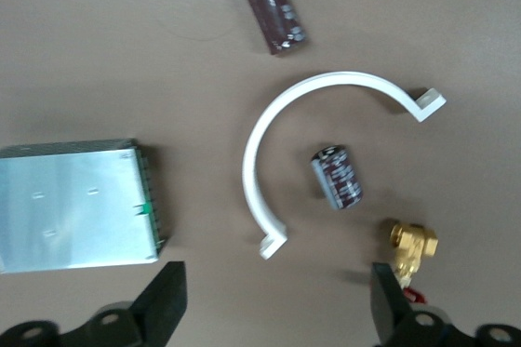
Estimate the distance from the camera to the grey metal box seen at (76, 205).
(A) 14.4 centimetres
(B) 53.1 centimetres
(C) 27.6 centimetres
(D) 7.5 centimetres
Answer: (C) 27.6 centimetres
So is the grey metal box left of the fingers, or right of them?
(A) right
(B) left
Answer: (B) left
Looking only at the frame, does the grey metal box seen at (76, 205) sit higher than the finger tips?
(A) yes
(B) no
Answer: (A) yes
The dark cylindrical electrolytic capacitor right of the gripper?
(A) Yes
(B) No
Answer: (A) Yes
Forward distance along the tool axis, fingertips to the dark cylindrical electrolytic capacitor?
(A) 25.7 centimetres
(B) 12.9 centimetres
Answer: (B) 12.9 centimetres
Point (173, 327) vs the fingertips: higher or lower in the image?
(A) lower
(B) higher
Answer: (A) lower
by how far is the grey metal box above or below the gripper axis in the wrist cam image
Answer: 1.0 centimetres up.
